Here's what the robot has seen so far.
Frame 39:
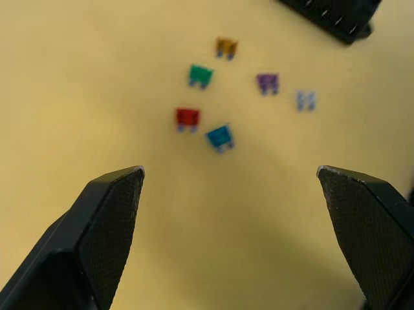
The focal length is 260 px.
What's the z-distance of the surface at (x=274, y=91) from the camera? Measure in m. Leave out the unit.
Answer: 0.215
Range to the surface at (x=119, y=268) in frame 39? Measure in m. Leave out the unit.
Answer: 0.074
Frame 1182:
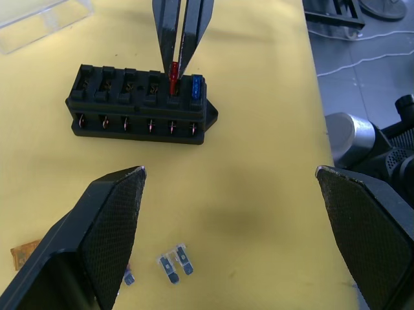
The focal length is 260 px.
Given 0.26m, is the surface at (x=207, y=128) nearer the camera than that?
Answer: Yes
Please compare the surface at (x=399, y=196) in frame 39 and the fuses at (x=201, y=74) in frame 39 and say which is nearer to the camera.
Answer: surface at (x=399, y=196) in frame 39
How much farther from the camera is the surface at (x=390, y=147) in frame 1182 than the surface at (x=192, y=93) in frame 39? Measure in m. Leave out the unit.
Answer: 0.122
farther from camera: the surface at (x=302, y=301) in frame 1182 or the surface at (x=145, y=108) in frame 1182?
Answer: surface at (x=145, y=108) in frame 1182
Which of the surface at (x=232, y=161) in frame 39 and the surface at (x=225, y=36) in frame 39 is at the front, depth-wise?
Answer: surface at (x=232, y=161) in frame 39
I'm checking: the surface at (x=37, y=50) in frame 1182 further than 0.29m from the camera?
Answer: No
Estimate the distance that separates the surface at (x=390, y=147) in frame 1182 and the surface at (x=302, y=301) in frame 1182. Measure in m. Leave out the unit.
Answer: 0.285
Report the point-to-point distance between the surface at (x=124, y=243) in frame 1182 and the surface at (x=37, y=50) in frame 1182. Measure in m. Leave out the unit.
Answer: 0.215
